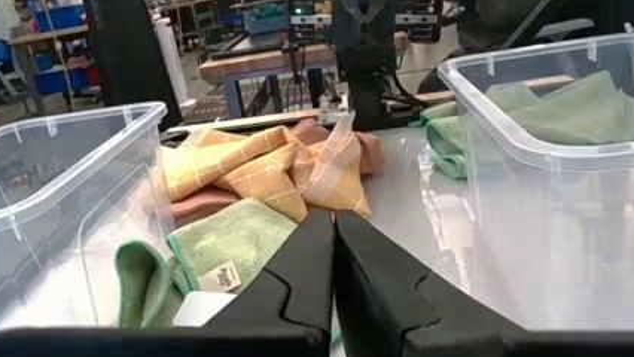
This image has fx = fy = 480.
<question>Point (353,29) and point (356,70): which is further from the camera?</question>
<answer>point (356,70)</answer>
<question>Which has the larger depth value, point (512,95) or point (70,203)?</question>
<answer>point (512,95)</answer>
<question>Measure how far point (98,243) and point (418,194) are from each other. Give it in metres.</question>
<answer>approximately 0.329 m</answer>
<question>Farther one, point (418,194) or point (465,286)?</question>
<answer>point (418,194)</answer>
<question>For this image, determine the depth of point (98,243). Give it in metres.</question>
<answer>approximately 0.359 m</answer>
